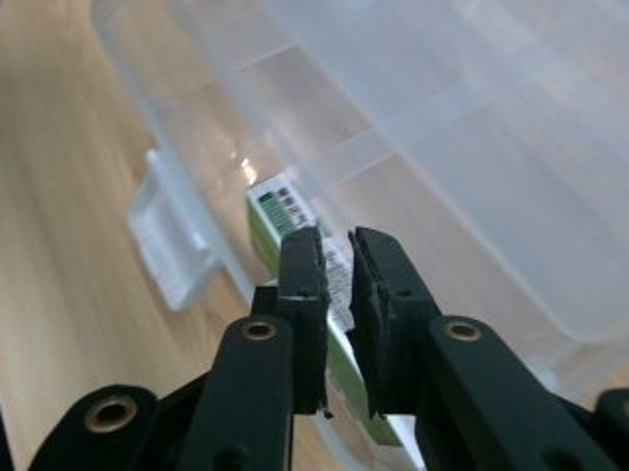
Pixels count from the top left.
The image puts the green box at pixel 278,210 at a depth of 0.203 m.
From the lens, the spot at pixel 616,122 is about 0.357 m away.
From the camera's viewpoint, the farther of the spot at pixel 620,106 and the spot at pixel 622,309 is the spot at pixel 620,106.
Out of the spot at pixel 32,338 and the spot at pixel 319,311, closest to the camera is the spot at pixel 319,311.
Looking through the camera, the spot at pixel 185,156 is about 0.328 m away.
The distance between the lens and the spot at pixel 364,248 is 0.098 m.
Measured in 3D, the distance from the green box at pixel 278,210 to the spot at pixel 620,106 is 0.330 m.
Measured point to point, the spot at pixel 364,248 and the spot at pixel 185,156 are 0.264 m apart.
